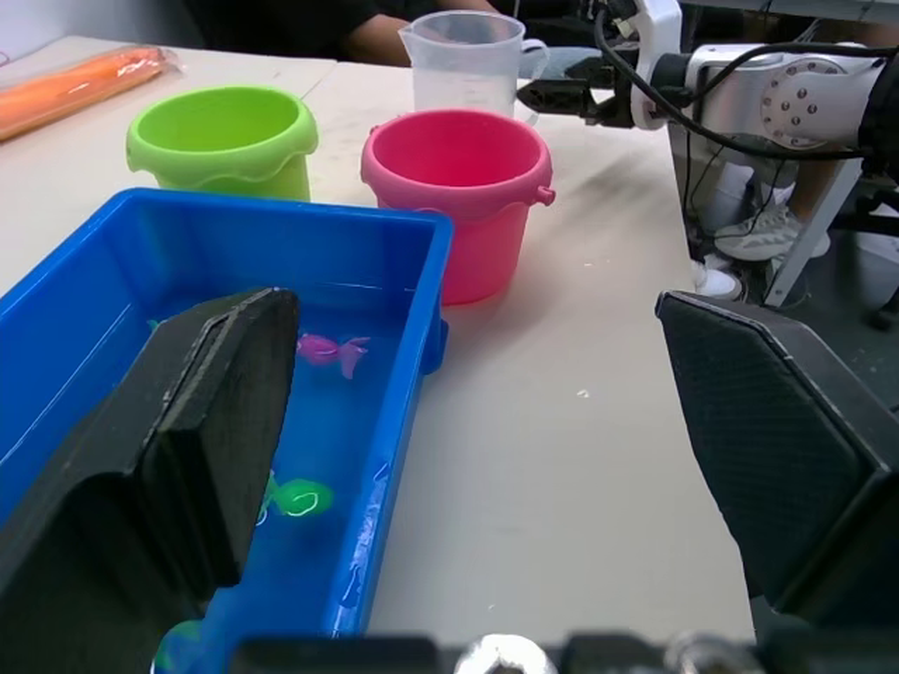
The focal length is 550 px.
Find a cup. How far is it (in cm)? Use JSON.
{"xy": [219, 153], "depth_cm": 32.2}
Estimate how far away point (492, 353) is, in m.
0.336
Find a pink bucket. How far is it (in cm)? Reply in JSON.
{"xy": [475, 167], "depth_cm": 39.0}
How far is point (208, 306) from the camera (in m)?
0.076
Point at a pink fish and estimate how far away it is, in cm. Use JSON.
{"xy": [319, 351], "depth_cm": 32.0}
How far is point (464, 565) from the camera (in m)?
0.238
